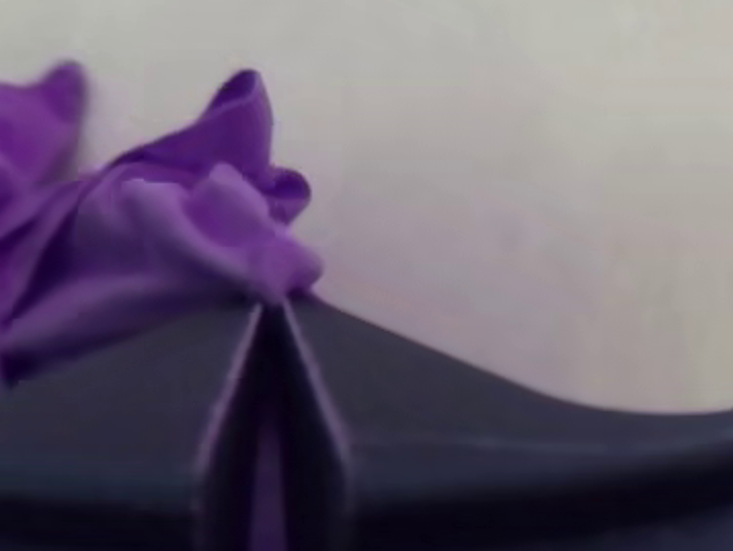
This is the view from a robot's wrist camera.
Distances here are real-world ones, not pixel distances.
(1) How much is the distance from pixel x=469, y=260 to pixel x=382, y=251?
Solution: about 3.5 cm
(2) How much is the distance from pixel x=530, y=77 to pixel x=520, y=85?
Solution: about 0.7 cm
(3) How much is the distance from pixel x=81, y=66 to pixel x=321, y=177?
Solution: about 12.9 cm
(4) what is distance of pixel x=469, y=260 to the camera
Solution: about 28.3 cm
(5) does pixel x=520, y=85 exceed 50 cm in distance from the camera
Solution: no
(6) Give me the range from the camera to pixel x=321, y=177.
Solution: about 29.1 cm
